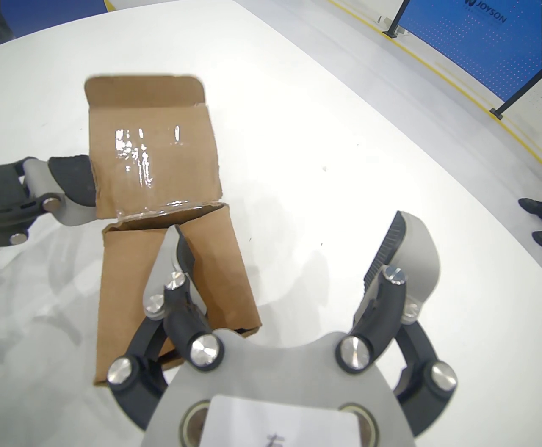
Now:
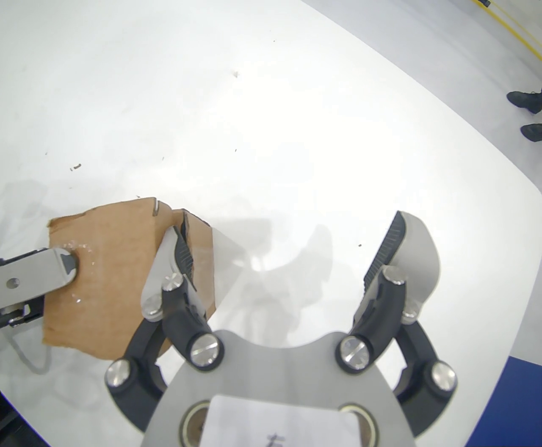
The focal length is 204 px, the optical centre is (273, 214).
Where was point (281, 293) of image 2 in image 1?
hidden
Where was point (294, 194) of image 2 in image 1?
hidden
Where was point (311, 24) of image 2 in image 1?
[388, 135]
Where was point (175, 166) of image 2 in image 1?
[262, 250]
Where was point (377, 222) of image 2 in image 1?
[458, 347]
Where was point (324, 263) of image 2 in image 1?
hidden
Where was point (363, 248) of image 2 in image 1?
hidden
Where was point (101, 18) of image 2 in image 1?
[205, 86]
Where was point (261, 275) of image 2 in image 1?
hidden
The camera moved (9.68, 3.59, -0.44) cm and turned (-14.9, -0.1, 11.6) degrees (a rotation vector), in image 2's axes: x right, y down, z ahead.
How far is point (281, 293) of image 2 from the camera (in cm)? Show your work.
Match in image 1: hidden, so can't triangulate
Depth ≈ 20.0 cm
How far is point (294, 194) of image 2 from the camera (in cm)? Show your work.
Match in image 1: hidden, so can't triangulate
Depth ≈ 22.4 cm
